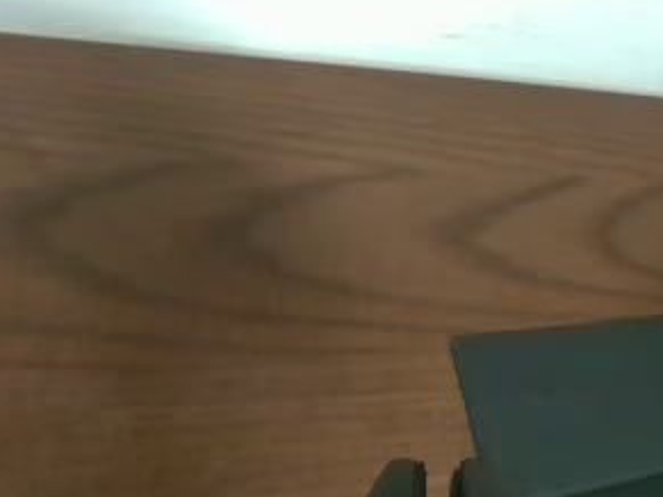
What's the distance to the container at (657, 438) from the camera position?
around 13.7 inches

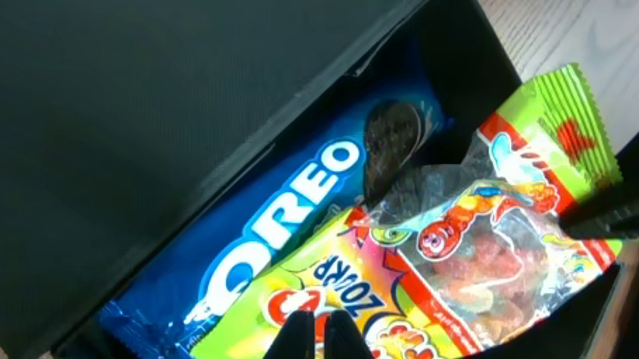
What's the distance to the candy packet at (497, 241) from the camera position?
around 7.0 inches

